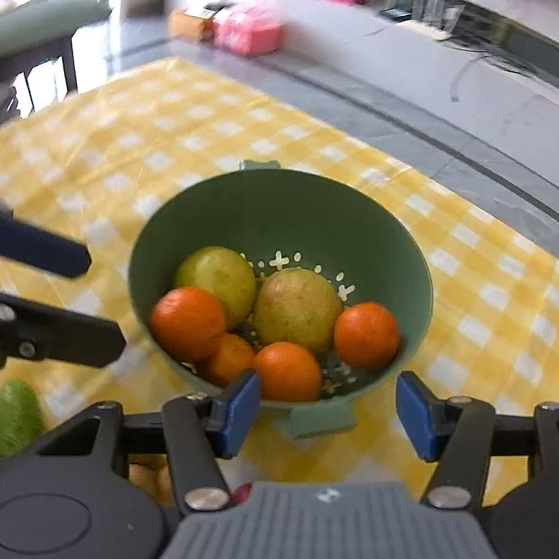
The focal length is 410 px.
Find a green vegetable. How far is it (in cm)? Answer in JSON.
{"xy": [19, 415], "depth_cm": 19.7}
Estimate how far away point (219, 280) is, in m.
0.265
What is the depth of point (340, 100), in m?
1.510
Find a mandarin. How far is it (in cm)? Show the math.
Position in the image: (367, 335)
Edge pixels: (333, 336), (401, 336)
Size in the image = 401 - 333 = 68 px
Physical size ≈ 4.2 cm
Distance from the camera = focal length * physical size / size in the image = 410 * 4.2 / 68 = 25.3 cm
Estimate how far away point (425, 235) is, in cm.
42.5
